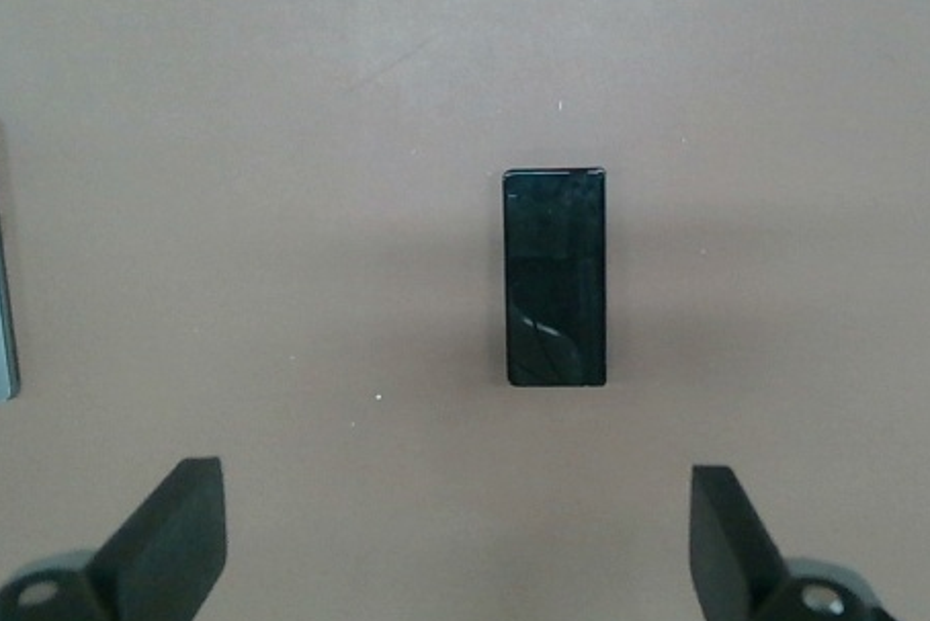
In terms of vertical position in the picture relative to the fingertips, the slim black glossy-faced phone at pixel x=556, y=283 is further up.
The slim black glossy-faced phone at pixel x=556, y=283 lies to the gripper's right.
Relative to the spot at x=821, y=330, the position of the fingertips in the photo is lower.
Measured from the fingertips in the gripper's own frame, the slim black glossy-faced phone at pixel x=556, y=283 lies 4.2 cm to the right, 5.0 cm down and 39.7 cm forward.
